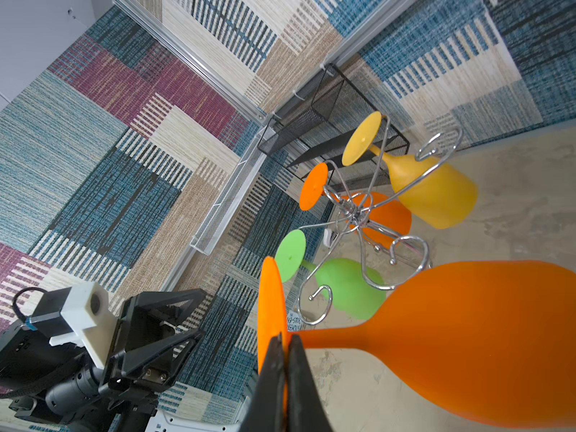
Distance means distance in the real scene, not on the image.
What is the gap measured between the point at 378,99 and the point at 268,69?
0.320 meters

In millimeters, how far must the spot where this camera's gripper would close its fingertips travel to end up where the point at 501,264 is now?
115

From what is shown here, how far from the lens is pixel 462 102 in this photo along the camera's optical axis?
1.809 feet

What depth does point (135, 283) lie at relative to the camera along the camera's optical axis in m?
0.692

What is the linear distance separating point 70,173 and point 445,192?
0.849 metres

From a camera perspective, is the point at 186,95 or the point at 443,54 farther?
the point at 186,95

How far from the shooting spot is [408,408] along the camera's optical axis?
433 millimetres

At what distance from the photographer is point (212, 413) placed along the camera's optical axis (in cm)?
77.6

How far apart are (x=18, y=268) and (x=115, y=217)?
0.223m

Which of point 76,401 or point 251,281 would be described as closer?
point 76,401

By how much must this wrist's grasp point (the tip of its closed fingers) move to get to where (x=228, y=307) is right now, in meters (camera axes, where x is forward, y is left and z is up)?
(0.725, 0.200, -0.241)

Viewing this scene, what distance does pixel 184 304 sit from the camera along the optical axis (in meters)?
0.312

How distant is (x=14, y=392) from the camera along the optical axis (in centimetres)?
24.2

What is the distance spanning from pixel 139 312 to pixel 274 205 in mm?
663

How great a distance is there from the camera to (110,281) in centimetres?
66.3

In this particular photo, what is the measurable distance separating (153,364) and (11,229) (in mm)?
618

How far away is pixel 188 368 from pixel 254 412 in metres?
0.847

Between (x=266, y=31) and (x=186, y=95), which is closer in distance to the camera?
(x=266, y=31)

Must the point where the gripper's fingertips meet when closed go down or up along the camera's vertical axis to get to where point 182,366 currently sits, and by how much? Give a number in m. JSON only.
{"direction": "down", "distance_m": 0.110}

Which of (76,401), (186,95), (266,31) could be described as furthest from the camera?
(186,95)

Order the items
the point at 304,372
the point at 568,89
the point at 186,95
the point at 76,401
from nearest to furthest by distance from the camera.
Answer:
the point at 304,372 → the point at 76,401 → the point at 568,89 → the point at 186,95

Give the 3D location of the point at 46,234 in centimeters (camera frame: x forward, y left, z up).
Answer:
(60.4, 61.0, -4.4)

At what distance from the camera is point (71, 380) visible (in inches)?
10.77

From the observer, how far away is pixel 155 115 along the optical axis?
0.744m

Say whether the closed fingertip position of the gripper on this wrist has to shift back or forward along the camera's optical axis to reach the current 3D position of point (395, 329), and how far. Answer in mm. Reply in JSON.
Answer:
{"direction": "forward", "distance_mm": 21}

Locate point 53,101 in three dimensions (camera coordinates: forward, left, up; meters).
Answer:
(0.624, 0.617, 0.282)

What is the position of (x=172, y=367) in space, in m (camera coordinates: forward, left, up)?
(0.274, 0.130, -0.159)
